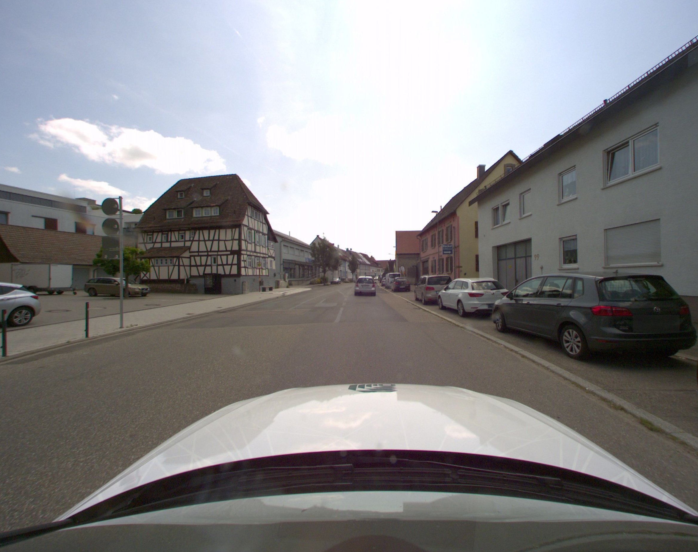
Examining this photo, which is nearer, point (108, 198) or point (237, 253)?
point (108, 198)

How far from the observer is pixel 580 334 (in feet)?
15.7

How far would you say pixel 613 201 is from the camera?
9666 mm

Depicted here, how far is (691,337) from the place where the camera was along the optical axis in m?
2.66

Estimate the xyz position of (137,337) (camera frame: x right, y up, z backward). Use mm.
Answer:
(-5713, -1647, -8277)

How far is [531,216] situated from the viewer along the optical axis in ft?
47.8

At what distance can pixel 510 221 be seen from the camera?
54.6 feet

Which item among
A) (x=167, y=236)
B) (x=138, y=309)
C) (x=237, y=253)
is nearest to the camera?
(x=138, y=309)

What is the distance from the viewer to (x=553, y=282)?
5.82 metres

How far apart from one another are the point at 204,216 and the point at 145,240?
22.8ft

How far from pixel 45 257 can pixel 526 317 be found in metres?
40.1

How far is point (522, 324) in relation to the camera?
6.53 meters

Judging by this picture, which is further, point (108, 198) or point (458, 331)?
point (108, 198)

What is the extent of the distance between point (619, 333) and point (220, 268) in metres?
29.2

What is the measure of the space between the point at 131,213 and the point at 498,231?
8820 centimetres

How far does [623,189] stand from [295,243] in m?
50.1

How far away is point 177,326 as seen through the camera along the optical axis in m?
10.2

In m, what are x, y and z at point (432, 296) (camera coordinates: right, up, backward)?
(4.50, -1.09, -15.14)

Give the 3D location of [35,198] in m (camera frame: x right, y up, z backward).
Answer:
(-41.34, 10.18, -41.09)

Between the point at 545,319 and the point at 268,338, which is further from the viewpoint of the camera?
the point at 268,338

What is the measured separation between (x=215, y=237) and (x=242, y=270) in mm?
4066

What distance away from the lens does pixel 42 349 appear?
7.26 metres

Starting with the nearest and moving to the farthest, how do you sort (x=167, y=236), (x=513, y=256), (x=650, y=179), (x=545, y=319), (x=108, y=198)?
(x=545, y=319), (x=650, y=179), (x=108, y=198), (x=513, y=256), (x=167, y=236)
